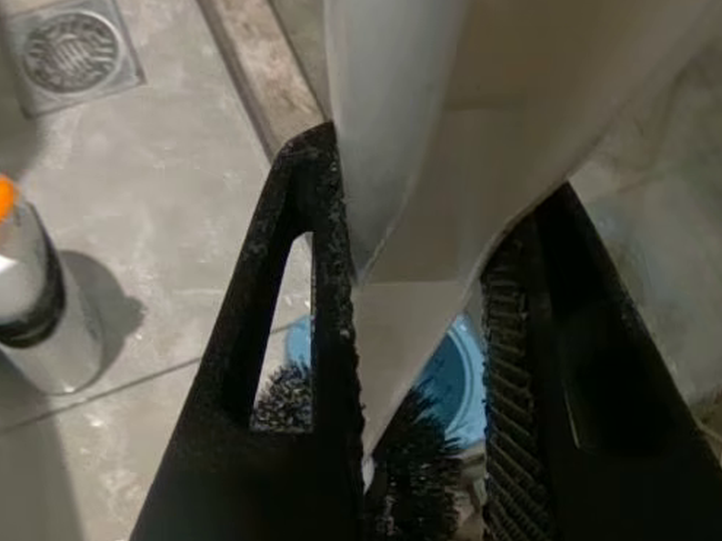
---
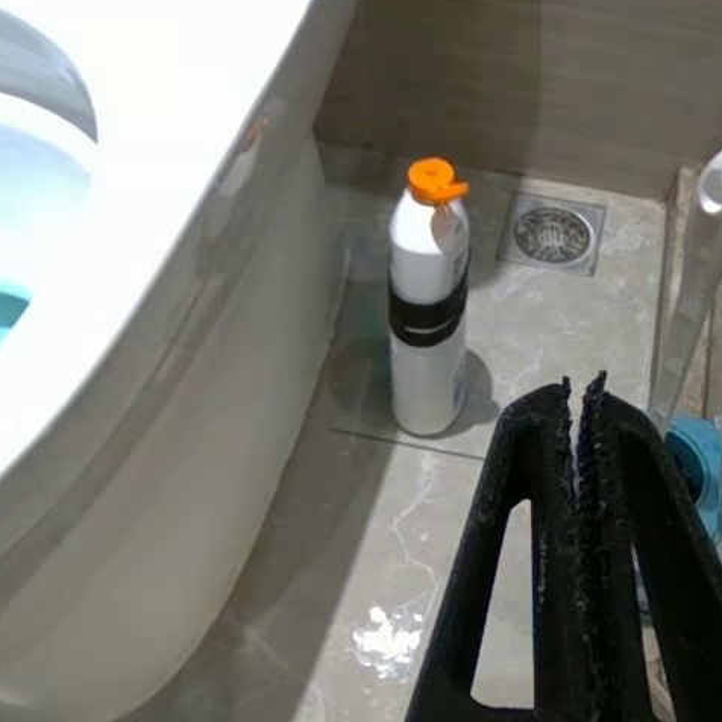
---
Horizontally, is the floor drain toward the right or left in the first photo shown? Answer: left
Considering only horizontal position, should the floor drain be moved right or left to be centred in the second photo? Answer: left
